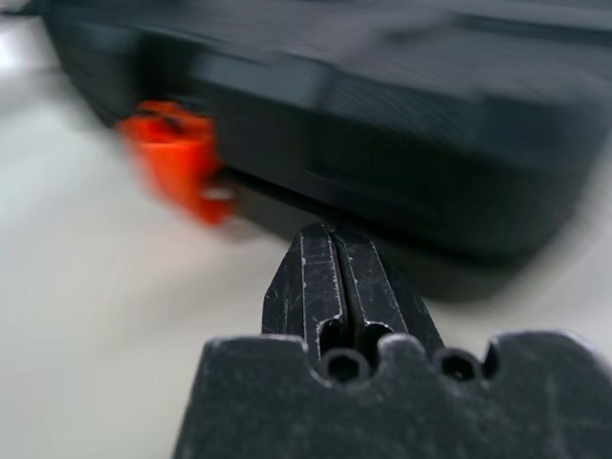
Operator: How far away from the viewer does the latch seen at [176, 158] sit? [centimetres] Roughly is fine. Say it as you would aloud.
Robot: eleven centimetres
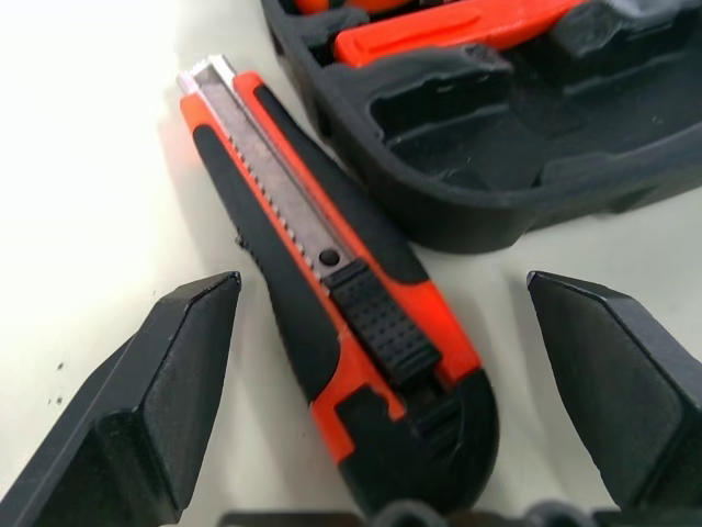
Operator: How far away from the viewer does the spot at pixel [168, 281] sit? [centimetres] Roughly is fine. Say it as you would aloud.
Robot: twelve centimetres
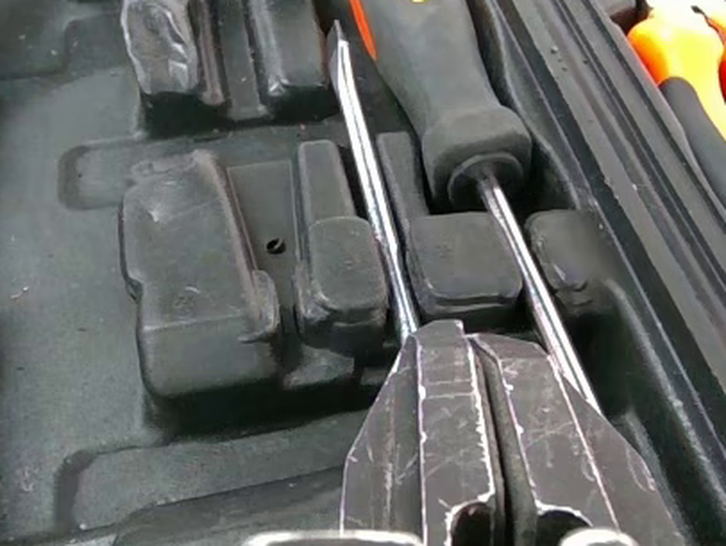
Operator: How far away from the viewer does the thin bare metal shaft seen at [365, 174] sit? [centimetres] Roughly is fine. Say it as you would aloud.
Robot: fourteen centimetres
